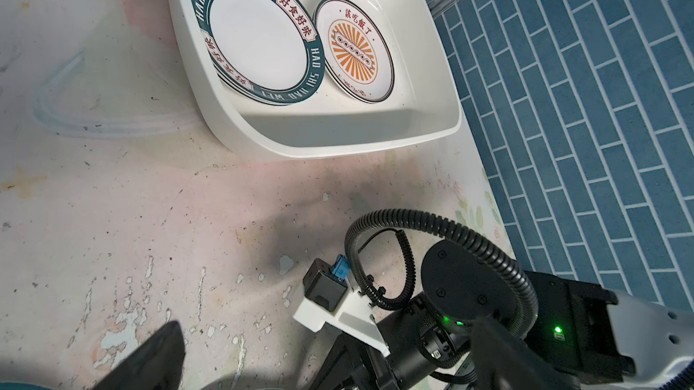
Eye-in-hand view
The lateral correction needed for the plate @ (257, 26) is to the left.
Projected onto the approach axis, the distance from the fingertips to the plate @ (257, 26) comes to 33.6 centimetres.
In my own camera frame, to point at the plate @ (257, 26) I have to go up.
